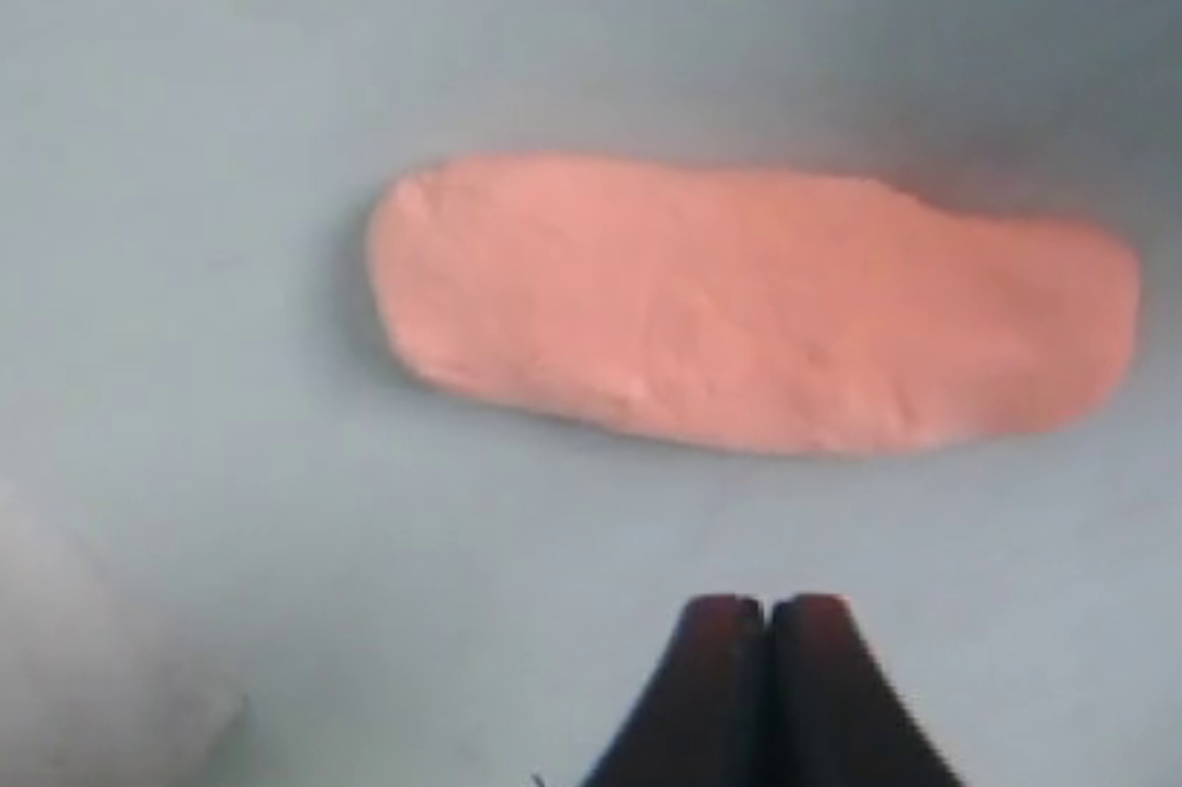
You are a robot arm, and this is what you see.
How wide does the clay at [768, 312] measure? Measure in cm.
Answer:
3.1 cm
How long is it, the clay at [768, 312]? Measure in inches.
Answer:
3.3 in
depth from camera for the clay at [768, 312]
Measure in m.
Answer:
0.151 m
